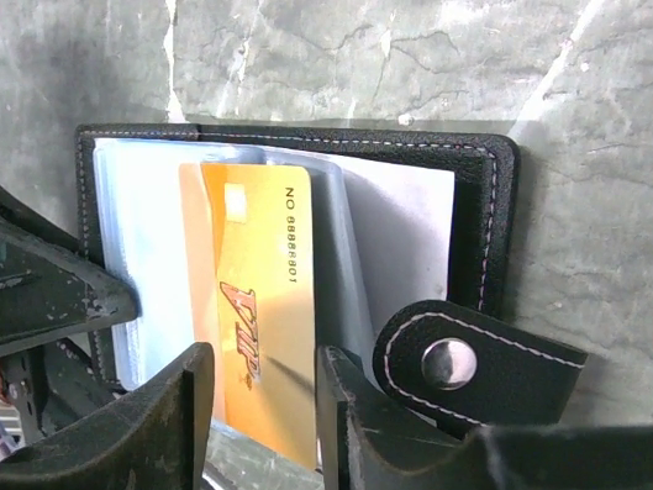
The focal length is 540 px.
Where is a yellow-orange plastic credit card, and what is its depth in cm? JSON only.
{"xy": [259, 195], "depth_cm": 14.1}
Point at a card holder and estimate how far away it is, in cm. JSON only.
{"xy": [478, 157], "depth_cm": 10.6}
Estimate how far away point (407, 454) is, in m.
0.07
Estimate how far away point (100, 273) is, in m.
0.20
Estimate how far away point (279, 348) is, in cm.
15.2
